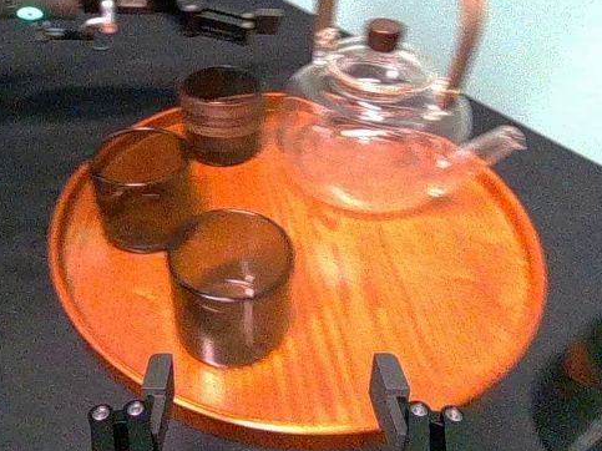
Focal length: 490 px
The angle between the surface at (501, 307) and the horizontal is 2 degrees.
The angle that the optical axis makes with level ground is 41 degrees.
